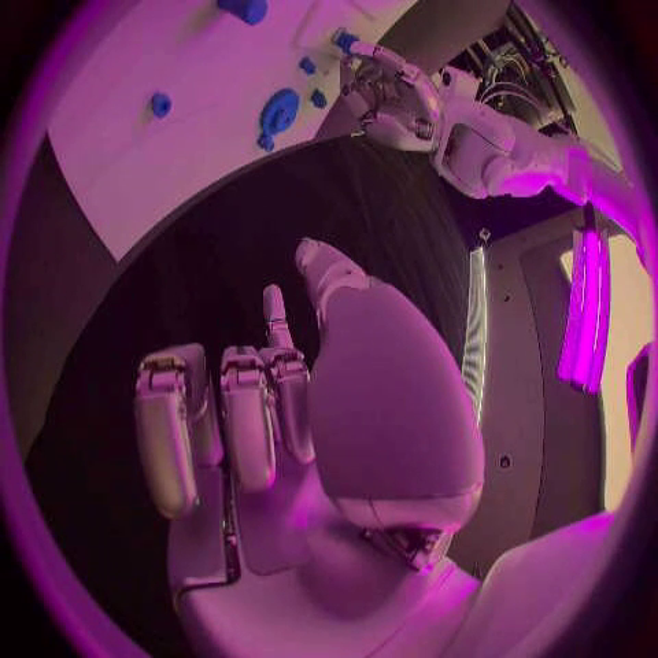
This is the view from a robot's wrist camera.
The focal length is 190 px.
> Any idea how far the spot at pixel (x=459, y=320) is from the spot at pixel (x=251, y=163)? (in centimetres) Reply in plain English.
The spot at pixel (x=251, y=163) lies at a distance from the spot at pixel (x=459, y=320) of about 175.2 centimeters.
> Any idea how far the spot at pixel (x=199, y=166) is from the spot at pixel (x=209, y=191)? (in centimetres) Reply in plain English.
The spot at pixel (x=209, y=191) lies at a distance from the spot at pixel (x=199, y=166) of about 5.2 centimeters.
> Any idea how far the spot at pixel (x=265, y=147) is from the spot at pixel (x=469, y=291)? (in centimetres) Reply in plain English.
The spot at pixel (x=469, y=291) lies at a distance from the spot at pixel (x=265, y=147) of about 232.7 centimeters.
